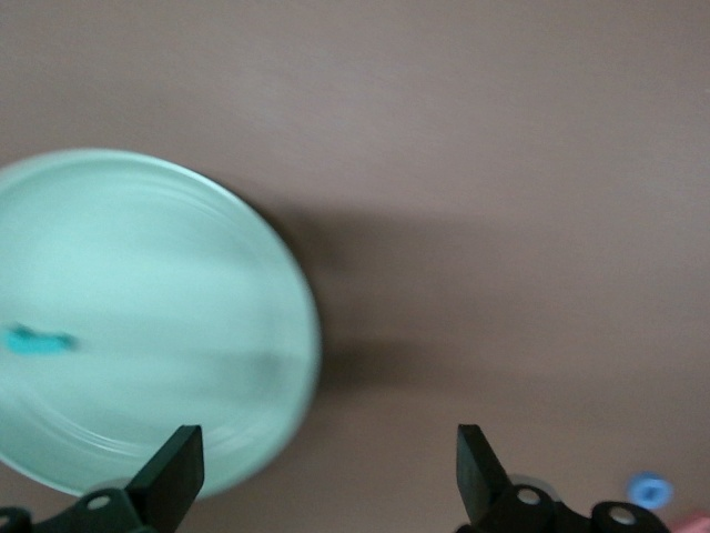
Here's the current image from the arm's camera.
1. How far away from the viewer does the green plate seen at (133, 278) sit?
241 millimeters.
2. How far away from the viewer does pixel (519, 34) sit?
228 millimeters.
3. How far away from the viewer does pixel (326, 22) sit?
221 millimeters.
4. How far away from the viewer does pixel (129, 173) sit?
217 millimeters.
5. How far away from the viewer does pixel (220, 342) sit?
252 millimeters.
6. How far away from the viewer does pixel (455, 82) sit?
232 millimeters.
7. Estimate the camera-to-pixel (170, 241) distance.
236 millimeters.
